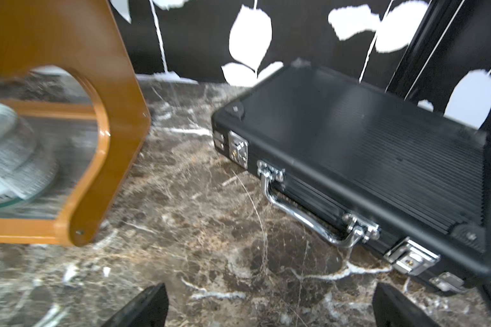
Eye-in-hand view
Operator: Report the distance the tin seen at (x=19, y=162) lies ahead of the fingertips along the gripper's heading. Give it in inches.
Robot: The tin seen at (x=19, y=162): 4.5 inches.
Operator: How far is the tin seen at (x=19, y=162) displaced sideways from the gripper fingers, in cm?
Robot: 22.7 centimeters to the left, approximately.
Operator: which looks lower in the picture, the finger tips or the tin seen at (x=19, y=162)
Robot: In the picture, the finger tips appear lower than the tin seen at (x=19, y=162).
